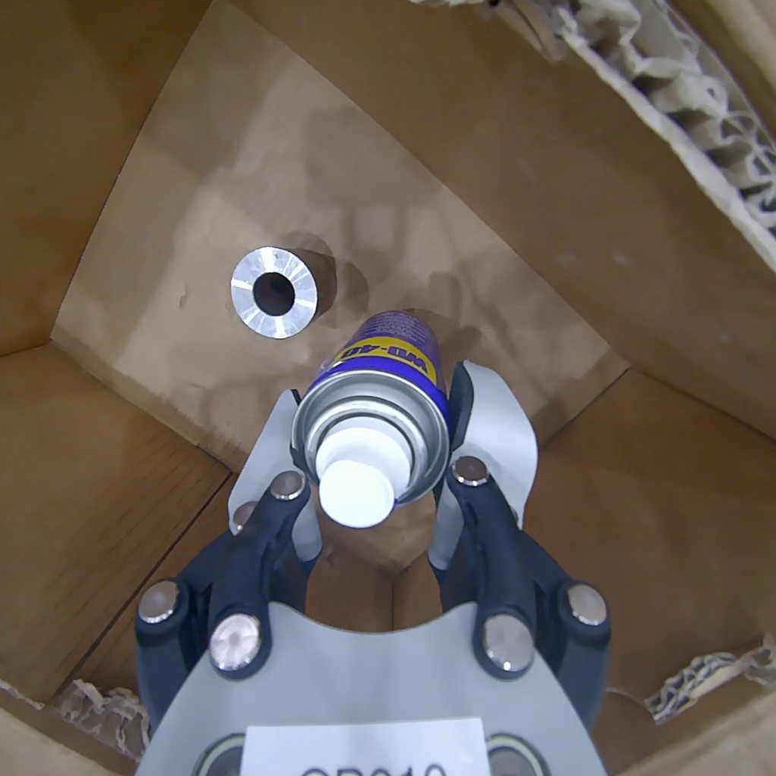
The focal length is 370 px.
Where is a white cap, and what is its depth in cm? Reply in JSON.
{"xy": [365, 458], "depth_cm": 8.3}
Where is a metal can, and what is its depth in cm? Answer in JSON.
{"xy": [372, 419], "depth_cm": 9.1}
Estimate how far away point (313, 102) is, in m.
0.175
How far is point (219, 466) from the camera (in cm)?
24.4
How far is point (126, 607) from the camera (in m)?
0.152
